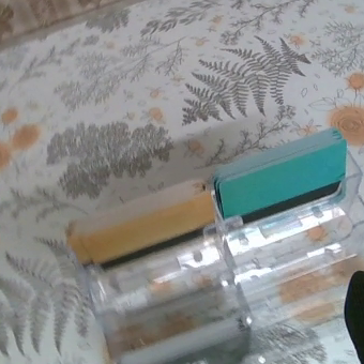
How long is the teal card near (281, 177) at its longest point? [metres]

0.09 m

